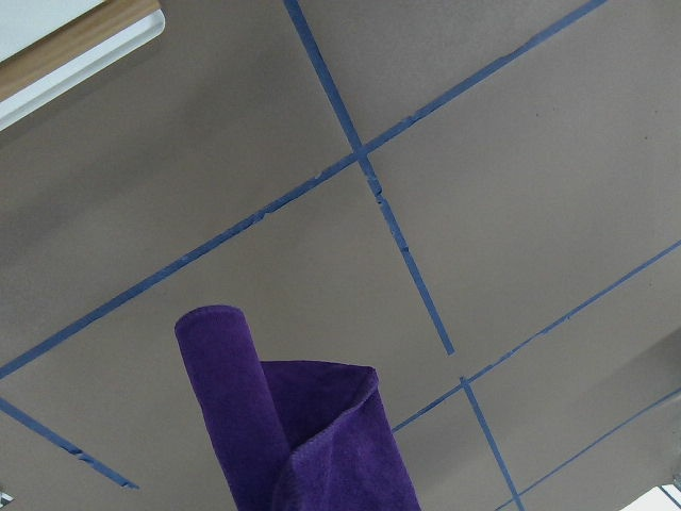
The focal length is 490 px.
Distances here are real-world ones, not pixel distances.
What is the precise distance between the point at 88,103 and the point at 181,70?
0.232 feet

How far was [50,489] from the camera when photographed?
0.517 m

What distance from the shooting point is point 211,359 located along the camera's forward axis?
256mm

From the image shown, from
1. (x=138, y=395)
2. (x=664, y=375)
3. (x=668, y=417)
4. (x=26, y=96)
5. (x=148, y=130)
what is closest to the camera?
(x=26, y=96)

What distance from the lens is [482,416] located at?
2.480 ft

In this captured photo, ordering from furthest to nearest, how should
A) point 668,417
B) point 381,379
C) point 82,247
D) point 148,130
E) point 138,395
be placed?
1. point 668,417
2. point 381,379
3. point 138,395
4. point 82,247
5. point 148,130

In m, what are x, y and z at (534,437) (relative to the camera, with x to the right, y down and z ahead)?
(0.333, 0.307, 0.849)

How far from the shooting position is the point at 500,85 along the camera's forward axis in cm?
47.9

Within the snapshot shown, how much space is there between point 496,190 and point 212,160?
306 mm

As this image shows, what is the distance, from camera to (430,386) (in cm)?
67.3

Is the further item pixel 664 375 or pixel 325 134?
pixel 664 375

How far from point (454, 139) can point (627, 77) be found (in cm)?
21.5

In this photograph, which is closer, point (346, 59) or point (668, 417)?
point (346, 59)

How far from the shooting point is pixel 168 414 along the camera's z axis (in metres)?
0.526

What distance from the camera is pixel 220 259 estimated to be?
0.460 meters

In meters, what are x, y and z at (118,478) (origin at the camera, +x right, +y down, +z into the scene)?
(-0.245, 0.243, 0.544)

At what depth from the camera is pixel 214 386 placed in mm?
252

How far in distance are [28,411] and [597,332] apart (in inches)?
29.52

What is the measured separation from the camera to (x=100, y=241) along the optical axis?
1.345ft

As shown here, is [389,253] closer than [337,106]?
No

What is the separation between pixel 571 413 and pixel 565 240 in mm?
392

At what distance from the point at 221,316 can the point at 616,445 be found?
3.321 feet

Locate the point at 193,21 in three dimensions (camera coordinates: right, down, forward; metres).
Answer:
(-0.107, -0.171, 0.357)
